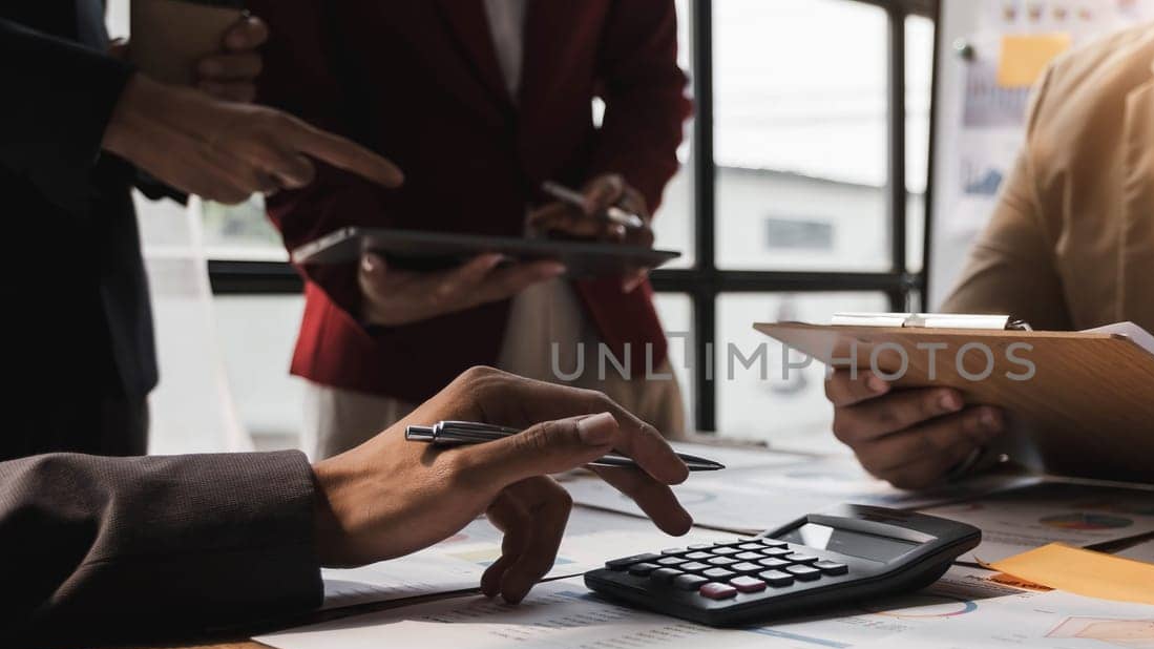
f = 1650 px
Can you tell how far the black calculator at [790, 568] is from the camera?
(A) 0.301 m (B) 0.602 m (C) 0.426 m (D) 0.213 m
(B)

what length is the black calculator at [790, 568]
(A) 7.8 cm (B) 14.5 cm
(B)

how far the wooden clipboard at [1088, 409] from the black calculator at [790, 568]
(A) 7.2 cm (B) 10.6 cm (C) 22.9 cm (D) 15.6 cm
(C)

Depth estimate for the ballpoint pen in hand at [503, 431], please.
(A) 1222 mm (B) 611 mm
(B)

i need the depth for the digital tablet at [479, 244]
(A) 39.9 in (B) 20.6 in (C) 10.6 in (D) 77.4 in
(A)

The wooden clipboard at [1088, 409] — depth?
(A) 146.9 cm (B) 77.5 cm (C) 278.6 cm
(B)

